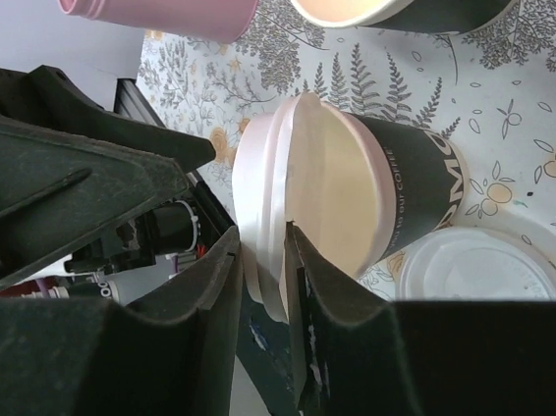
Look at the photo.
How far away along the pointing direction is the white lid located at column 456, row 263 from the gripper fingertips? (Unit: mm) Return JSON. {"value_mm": 30}
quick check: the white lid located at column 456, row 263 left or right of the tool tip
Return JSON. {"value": "right"}
